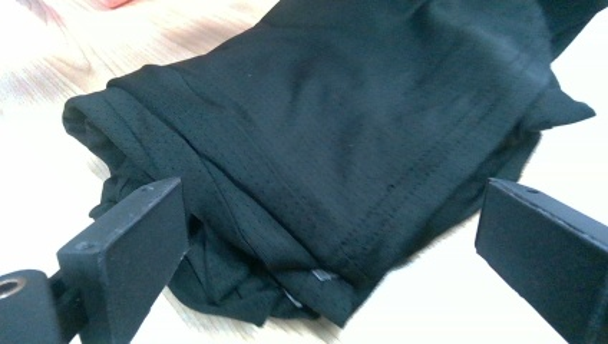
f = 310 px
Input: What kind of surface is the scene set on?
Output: It is a light surface with a visible wood grain.
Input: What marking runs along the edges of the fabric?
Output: Lines of stitching
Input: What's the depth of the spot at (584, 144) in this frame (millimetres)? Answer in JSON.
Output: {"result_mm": 146}
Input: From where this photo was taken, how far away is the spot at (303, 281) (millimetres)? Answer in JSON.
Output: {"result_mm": 101}
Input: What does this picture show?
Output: A crumpled dark piece of clothing lies on a pale surface between the two dark jaws of a gripper.
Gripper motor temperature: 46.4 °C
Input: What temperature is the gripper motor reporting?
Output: 46.4 °C
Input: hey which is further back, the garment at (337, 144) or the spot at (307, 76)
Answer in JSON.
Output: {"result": "spot at (307, 76)"}
